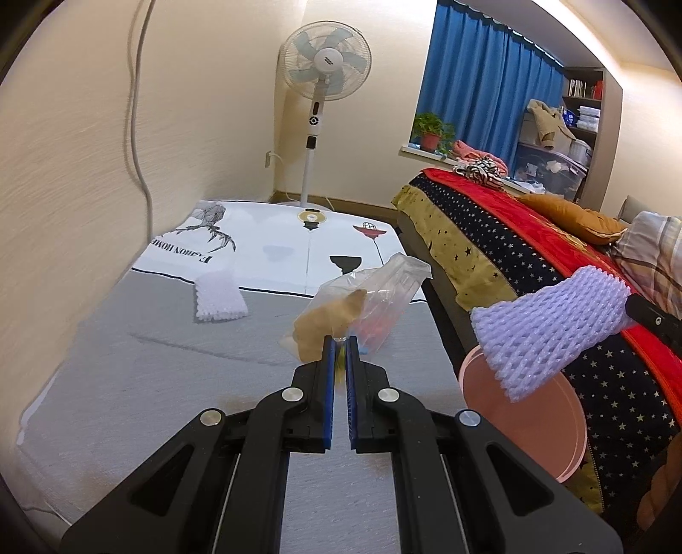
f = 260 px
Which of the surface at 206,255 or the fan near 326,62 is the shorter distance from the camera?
The surface at 206,255 is nearer.
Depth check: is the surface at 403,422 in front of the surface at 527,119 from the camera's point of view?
yes
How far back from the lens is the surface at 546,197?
31.0 in.
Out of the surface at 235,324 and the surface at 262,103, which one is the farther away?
The surface at 262,103 is more distant.
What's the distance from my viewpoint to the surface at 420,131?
That's 63.1 in.
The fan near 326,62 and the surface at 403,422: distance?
Looks like 51.0 in.
